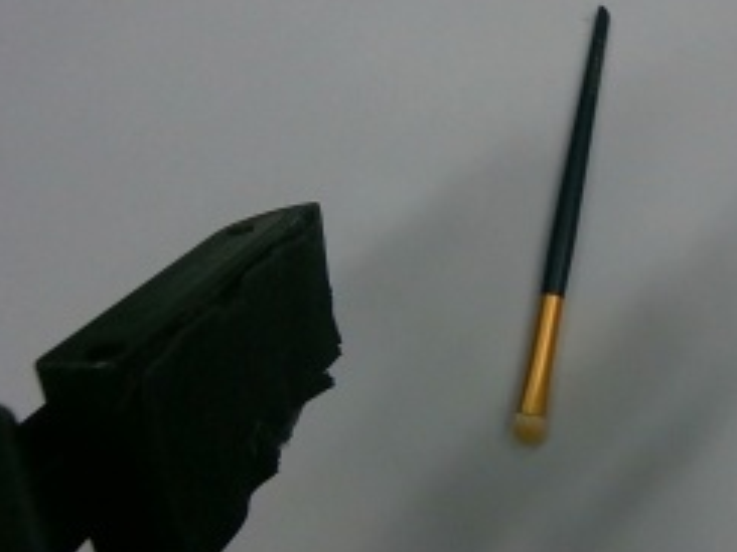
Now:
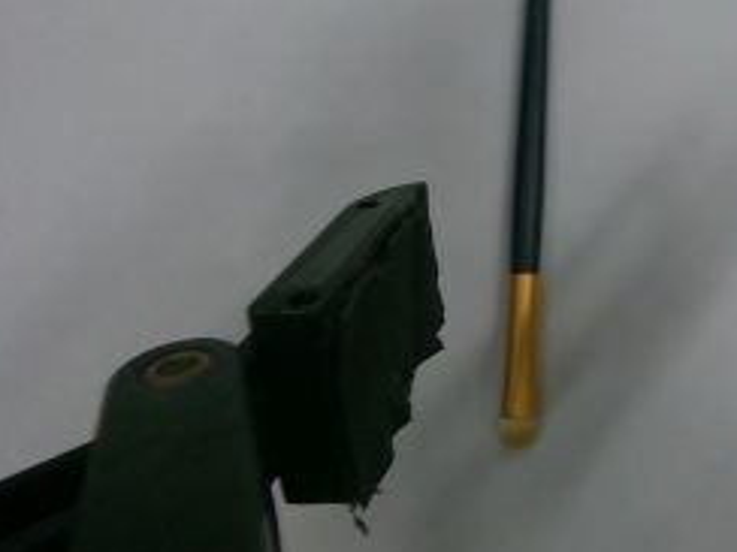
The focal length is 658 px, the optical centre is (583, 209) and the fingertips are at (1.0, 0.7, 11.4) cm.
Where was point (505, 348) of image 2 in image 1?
[528, 354]
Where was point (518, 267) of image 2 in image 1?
[548, 289]
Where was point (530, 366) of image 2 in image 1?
[546, 369]
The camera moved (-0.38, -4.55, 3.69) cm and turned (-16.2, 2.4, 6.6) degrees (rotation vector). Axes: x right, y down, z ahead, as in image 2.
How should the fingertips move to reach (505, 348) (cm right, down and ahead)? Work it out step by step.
In image 1: (528, 354)
Lens distortion: small
With the camera's turn undone = (528, 354) rotated by (16.2, -2.4, -6.6) degrees = (508, 173)
Shift in y = 173 - 348 = -175 px
Pixels from centre = 173 - 209 = -36 px
Depth = (focal length * move down - pixels from centre * move ahead) / shift = (658 * (-4.55) - (-36) * 3.69) / (-175) = (-2993.9 - (-132.84)) / (-175) = -2861.06 / (-175) = 16.3 cm
Right of the camera = (x - centre x) * depth / focal length = (505 - 583) * 16.3 / 658 = -1.9 cm
Down from the camera = (y - centre y) * depth / focal length = (348 - 209) * 16.3 / 658 = 3.4 cm
Offset = (right, down, depth) - fingertips = (-1.9, 3.4, 16.3) - (1.0, 0.7, 11.4) = (-2.9, 2.7, 4.9) cm
Between the fingers? no
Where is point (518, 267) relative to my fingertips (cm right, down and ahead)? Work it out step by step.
In image 1: (548, 289)
Lens distortion: small
With the camera's turn undone = (548, 289) rotated by (16.2, -2.4, -6.6) degrees = (519, 107)
Shift in y = 107 - 267 = -160 px
Pixels from centre = 107 - 209 = -102 px
Depth = (focal length * move down - pixels from centre * move ahead) / shift = (658 * (-4.55) - (-102) * 3.69) / (-160) = (-2993.9 - (-376.38)) / (-160) = -2617.52 / (-160) = 16.4 cm
Right of the camera = (x - centre x) * depth / focal length = (518 - 583) * 16.4 / 658 = -1.6 cm
Down from the camera = (y - centre y) * depth / focal length = (267 - 209) * 16.4 / 658 = 1.4 cm
Offset = (right, down, depth) - fingertips = (-1.6, 1.4, 16.4) - (1.0, 0.7, 11.4) = (-2.6, 0.7, 5.0) cm
Between the fingers? no
